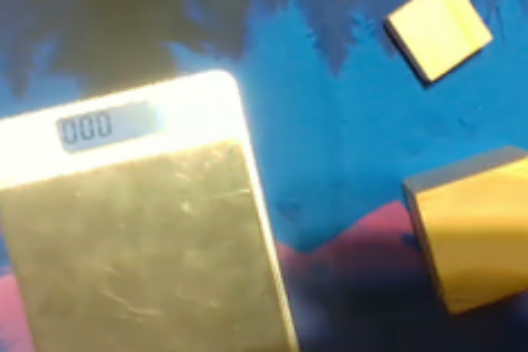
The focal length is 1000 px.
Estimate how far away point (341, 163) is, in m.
0.422
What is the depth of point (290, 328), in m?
0.418
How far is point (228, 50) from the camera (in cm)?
41.6
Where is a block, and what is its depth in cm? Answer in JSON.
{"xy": [482, 206], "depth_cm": 37.6}
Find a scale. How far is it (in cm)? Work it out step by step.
Pixel: (121, 172)
Edges: (17, 273), (267, 216)
Span in the image = √((267 - 17)² + (273 - 216)²) = 256 px
Real span ≈ 10.3 cm
Distance from the camera = focal length · real span / span in the image = 1000 · 10.3 / 256 = 40.2 cm
